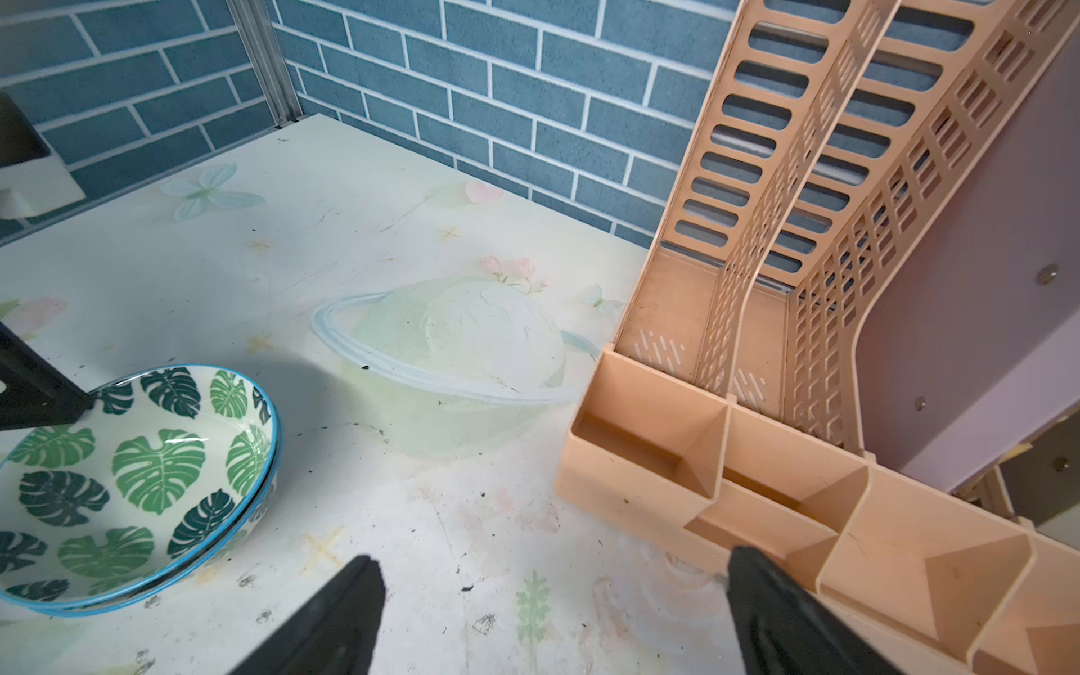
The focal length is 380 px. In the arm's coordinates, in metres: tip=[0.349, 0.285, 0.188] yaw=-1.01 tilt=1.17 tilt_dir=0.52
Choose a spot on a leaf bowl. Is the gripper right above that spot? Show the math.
Leaf bowl: pixel (125, 488)
Where the gripper would land: (517, 642)
Error right in the image ~ -0.239 m
Error up in the image ~ 0.064 m
Image right, in the arm's axes = (cos(yaw), sin(yaw)) = (cos(-1.01), sin(-1.01)) = (0.532, -0.847)
Image up, in the arm's axes = (-sin(yaw), cos(yaw)) = (0.847, 0.532)
Move = error right * image right + error up * image up = -0.239 * (0.532, -0.847) + 0.064 * (0.847, 0.532) = (-0.073, 0.236) m
Goal = tip + move = (0.349, 0.285) + (-0.073, 0.236) = (0.276, 0.521) m
Length of the move = sqrt((-0.073)**2 + 0.236**2) = 0.247 m
Lined up (within 0.02 m)? 0.247 >= 0.02, so no
